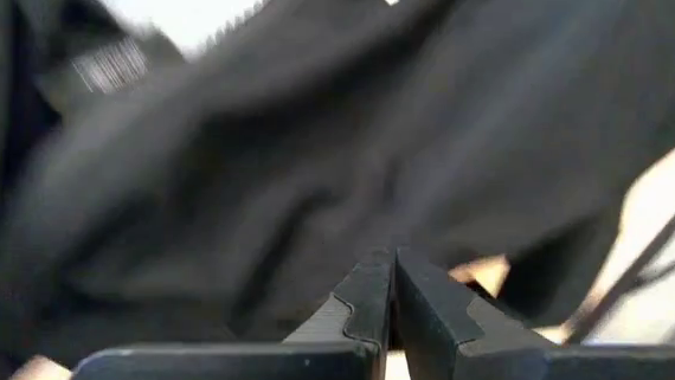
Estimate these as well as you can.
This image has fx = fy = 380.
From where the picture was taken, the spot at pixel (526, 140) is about 7 in away.
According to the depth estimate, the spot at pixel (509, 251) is 7 in from the camera.
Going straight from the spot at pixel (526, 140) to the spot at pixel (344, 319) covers 6 in.
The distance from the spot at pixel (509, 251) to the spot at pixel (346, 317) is 6 in.
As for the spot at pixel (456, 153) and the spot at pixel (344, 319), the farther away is the spot at pixel (456, 153).
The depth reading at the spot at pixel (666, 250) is 10 in.
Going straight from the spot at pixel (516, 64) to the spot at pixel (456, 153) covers 2 in.
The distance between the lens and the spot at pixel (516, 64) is 7 in.
